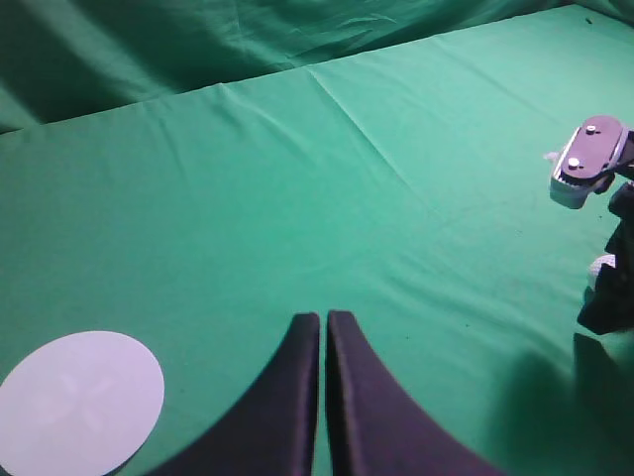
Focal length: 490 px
Input: What distance is point (621, 89) from the camera at in cm?
Output: 67.6 centimetres
Input: What depth would a depth sensor at the camera report for point (545, 218) in cm?
Output: 50.1 centimetres
Input: distance camera point (56, 392)
Use cm.
Output: 36.6 centimetres
Input: Tell me the distance from the viewpoint to point (503, 244). Use cm.
Output: 47.7 centimetres
Input: Can you estimate how far point (158, 185) is from point (503, 244) in cm?
Output: 37.0 centimetres
Input: I'm trying to figure out if point (158, 185) or point (431, 361) is closer to the camera. Which?
Output: point (431, 361)
Input: Please tell me the depth of point (146, 452) as seen from the camera. Use cm.
Output: 34.5 centimetres
Input: Point (621, 89) from point (545, 218), distance in cm?
Output: 31.1 centimetres
